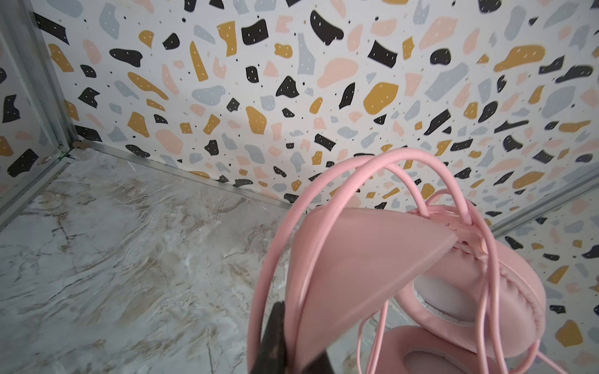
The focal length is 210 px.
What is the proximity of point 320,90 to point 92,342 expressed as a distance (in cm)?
51.5

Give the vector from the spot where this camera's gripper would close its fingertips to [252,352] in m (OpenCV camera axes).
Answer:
(-0.018, 0.012, -0.003)

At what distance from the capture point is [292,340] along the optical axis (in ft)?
0.225

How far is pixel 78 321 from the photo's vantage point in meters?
0.295

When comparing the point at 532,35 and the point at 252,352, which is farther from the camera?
the point at 532,35

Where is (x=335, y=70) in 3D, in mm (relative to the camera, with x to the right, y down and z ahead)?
(73, -215, 381)

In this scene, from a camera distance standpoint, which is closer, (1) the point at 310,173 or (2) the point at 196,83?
(2) the point at 196,83

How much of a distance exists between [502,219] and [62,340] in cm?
106.7

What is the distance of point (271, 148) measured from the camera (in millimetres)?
496

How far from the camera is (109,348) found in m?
0.292

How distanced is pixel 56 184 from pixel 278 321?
1.738 feet

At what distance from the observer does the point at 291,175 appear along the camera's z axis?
0.556 metres

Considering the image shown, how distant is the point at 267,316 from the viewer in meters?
0.400

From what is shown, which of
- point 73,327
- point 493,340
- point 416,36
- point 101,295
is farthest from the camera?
point 416,36

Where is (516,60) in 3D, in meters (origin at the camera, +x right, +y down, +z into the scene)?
(0.390, -0.226, 0.372)

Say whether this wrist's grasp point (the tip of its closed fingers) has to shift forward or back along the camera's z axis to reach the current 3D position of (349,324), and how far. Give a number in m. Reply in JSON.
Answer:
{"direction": "back", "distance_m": 0.029}

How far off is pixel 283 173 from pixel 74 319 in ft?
1.433

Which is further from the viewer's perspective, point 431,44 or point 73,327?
point 431,44

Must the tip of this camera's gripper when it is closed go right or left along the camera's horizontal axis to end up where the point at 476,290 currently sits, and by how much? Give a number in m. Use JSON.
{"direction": "right", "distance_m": 0.121}

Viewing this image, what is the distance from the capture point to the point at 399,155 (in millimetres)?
92

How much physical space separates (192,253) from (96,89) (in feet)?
1.124

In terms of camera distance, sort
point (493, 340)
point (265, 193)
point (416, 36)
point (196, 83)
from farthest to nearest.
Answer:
point (265, 193) > point (196, 83) > point (416, 36) > point (493, 340)

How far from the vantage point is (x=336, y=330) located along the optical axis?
2.50 inches

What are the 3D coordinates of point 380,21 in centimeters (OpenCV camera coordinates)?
(13.4, -25.9, 33.2)

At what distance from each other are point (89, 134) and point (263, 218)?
0.420 metres

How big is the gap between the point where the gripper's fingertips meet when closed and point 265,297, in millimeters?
17

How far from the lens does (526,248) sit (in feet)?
2.095
